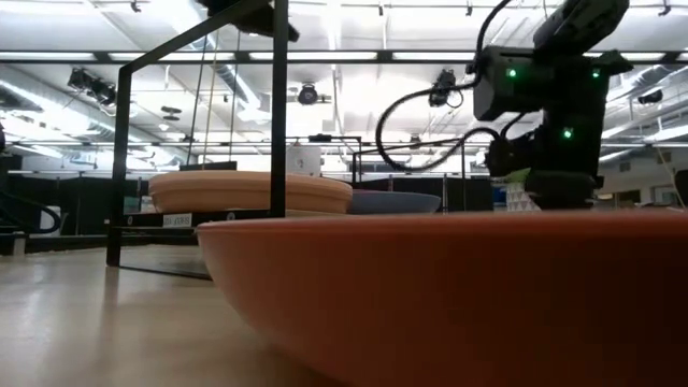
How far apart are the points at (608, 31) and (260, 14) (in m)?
0.359
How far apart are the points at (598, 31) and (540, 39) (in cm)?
5.6
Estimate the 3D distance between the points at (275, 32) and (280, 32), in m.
0.005
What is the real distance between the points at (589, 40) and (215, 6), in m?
0.404
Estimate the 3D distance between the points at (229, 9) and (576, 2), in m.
0.356
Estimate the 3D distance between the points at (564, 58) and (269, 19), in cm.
33.1
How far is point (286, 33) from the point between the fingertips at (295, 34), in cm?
1.5
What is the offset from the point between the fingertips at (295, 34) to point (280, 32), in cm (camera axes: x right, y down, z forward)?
-1.5, 0.4, -1.3
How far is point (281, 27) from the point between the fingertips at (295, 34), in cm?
2.0
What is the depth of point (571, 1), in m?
0.356
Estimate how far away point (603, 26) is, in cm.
35.8
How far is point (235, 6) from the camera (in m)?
0.374
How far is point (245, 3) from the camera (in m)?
0.377
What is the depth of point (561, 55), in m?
0.388
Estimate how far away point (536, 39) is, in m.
0.406
